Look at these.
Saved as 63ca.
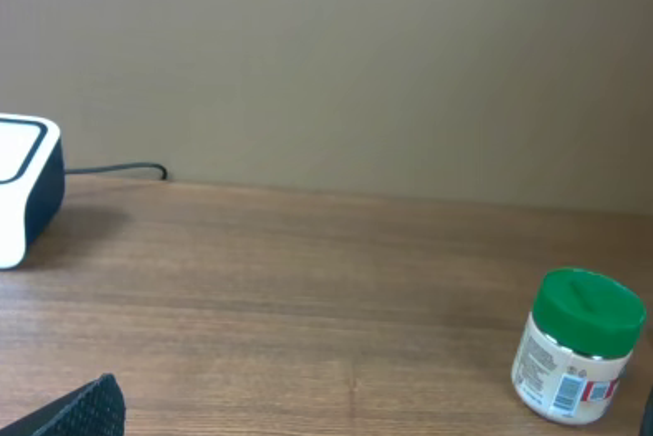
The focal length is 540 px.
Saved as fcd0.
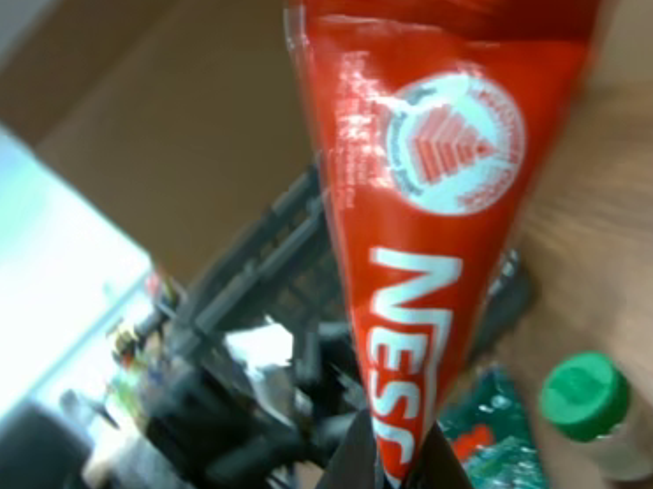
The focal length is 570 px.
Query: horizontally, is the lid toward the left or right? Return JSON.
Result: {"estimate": "right"}
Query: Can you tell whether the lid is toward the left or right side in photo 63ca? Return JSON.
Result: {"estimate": "right"}
